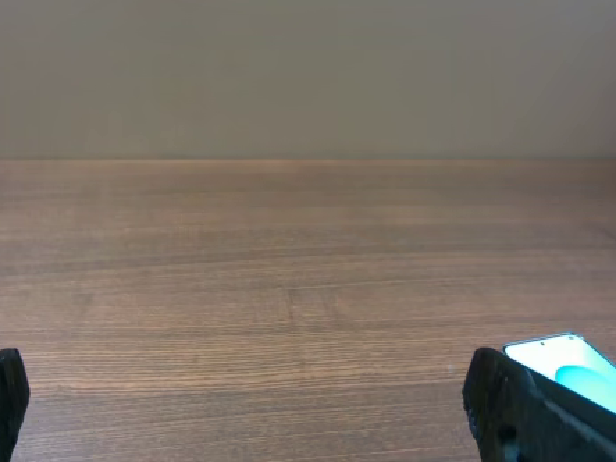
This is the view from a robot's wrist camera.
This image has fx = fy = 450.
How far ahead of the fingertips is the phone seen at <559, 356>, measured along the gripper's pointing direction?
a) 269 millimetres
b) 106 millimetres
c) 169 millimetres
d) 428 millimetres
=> c)
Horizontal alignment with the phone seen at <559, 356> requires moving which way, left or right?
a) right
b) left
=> a)
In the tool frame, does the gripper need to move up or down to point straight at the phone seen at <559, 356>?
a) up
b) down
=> b)
